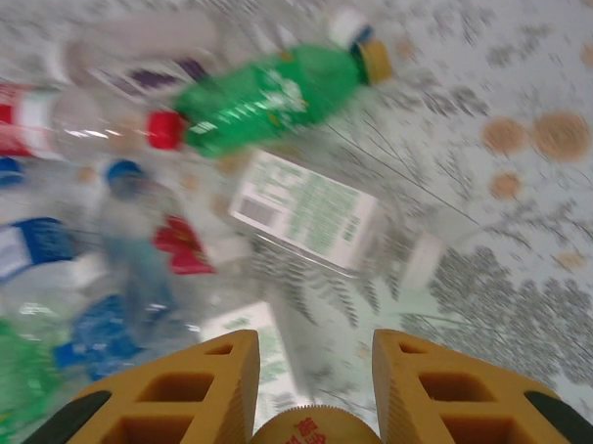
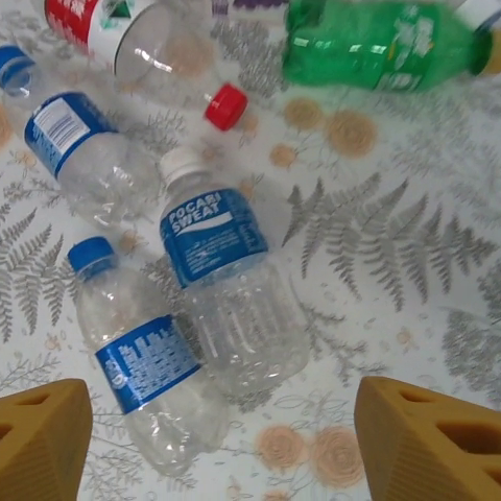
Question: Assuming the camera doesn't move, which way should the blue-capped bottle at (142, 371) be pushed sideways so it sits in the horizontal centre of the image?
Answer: right

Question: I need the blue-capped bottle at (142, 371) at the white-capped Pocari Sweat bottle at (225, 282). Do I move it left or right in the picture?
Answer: right

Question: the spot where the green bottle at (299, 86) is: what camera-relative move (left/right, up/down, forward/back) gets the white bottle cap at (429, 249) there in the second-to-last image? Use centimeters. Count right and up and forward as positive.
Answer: [-8.4, +10.9, +1.5]

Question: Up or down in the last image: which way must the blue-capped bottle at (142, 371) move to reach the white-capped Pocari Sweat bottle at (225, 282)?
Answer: up

